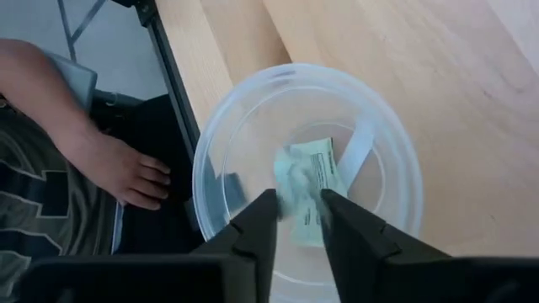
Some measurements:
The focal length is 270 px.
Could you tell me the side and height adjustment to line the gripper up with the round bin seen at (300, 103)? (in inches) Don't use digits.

right: zero inches, up: one inch

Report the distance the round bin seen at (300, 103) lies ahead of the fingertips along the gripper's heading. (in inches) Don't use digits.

three inches

